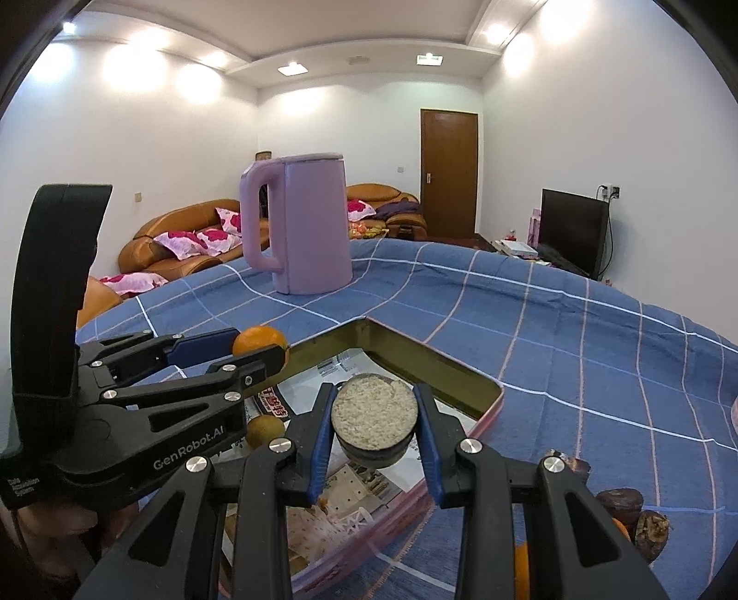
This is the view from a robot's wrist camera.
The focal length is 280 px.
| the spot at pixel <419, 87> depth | 3.15 metres |
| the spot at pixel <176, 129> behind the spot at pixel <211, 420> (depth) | 1.96 metres |
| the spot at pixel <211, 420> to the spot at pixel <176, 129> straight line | 3.58 metres |
